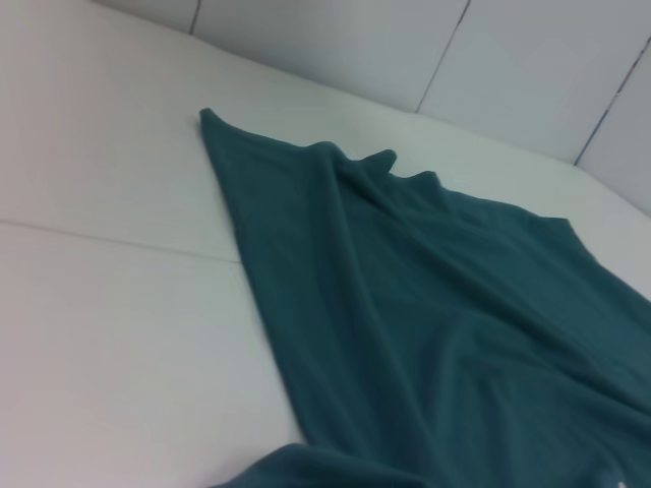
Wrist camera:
Depth estimate for pixel x=131, y=92, please.
1) 60.1 centimeters
2) 121.4 centimeters
Answer: 1
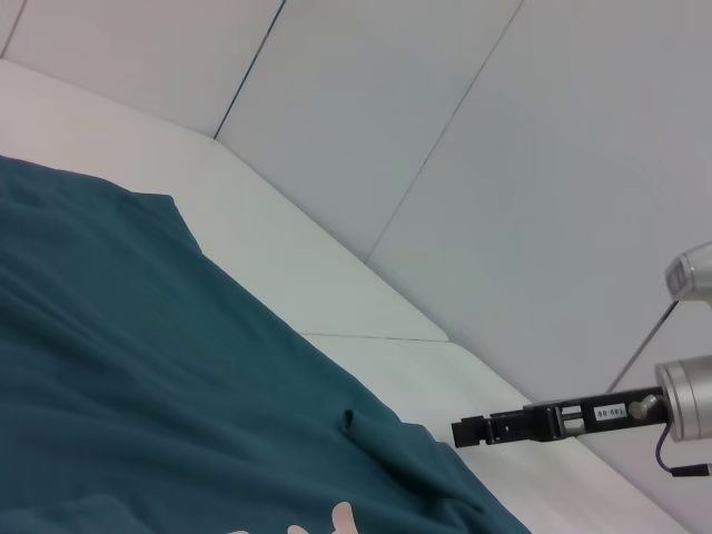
Depth estimate for pixel x=45, y=381, please.
1) 35.9 centimeters
2) 127.0 centimeters
3) 19.1 centimeters
4) 67.5 centimeters
Answer: 1
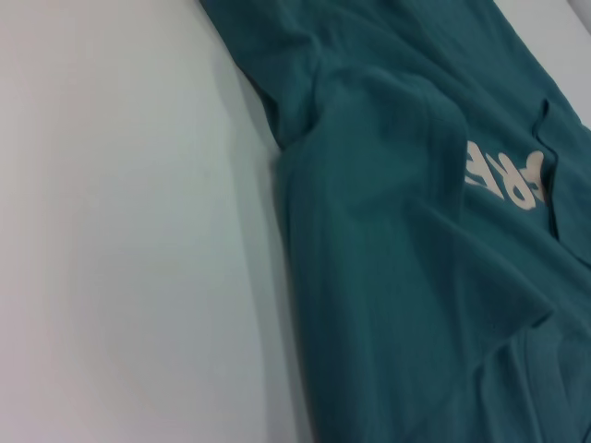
Depth estimate for pixel x=582, y=330, please.
1) 9.5 centimeters
2) 18.6 centimeters
3) 36.4 centimeters
4) 71.3 centimeters
Answer: 3
